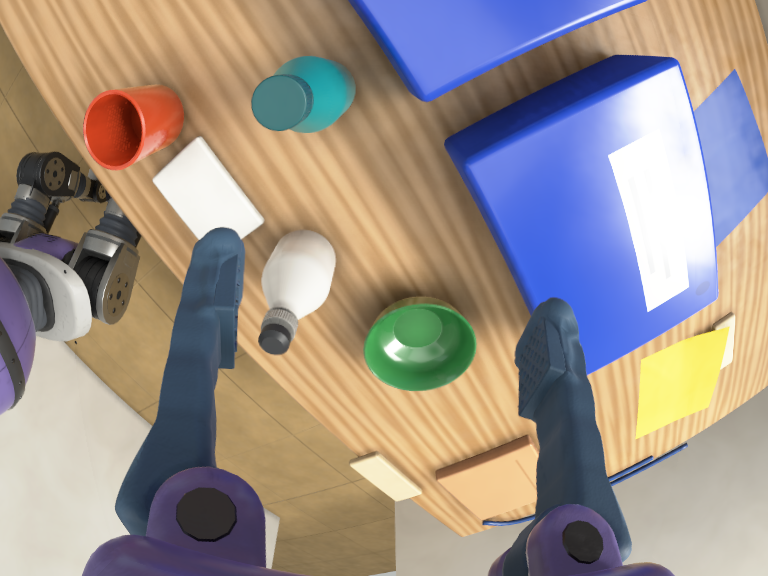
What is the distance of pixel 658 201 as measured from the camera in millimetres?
288

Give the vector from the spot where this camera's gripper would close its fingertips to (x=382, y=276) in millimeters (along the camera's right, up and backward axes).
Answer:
(-4, 16, -318)

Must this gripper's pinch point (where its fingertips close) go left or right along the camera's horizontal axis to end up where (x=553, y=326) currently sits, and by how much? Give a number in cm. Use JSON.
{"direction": "right", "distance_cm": 5.4}

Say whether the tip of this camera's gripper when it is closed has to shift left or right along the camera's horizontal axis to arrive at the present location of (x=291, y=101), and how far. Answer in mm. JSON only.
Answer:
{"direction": "left", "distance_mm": 52}

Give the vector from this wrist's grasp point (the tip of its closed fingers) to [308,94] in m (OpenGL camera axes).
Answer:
(-0.044, 0.110, -0.062)

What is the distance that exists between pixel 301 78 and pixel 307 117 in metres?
0.03

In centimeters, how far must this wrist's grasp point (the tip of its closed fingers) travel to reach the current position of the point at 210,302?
6.3

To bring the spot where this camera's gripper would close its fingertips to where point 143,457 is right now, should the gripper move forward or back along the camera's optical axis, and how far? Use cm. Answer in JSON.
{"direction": "back", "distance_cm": 8.2}

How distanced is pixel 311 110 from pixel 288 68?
0.04 m

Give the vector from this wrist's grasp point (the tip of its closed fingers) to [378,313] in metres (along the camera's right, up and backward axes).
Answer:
(-0.009, -0.028, -0.345)

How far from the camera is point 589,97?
0.25 m

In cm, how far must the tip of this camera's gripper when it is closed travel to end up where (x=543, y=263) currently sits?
23.1

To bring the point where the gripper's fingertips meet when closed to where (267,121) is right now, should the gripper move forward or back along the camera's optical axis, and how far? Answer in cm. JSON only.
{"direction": "forward", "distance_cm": 6.2}

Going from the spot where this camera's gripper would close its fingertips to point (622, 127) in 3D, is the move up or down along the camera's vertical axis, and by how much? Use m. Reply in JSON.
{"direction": "up", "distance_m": 0.131}

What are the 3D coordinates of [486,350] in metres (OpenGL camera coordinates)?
(0.136, -0.083, -0.512)

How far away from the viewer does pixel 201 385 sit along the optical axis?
2.83 inches

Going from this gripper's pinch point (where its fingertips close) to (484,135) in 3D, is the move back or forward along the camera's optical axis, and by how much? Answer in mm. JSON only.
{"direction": "forward", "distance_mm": 169}

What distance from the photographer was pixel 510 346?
50.9 centimetres

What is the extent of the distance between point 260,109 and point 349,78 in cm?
13.8

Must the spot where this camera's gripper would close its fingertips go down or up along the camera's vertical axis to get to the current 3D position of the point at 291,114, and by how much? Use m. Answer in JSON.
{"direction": "up", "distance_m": 0.097}
